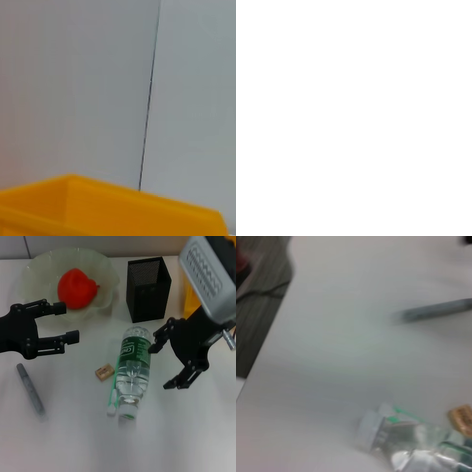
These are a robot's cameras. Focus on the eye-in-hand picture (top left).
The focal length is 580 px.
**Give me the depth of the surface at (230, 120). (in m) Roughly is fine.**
Roughly 0.88m.

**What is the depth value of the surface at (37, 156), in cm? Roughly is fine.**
About 67cm from the camera.

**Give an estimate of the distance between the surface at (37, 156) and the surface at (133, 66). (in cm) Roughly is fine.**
I get 25cm.

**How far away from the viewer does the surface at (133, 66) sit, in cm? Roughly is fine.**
Roughly 86cm.

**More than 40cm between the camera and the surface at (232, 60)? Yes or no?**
yes

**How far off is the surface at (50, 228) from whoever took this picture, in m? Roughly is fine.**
0.49m.

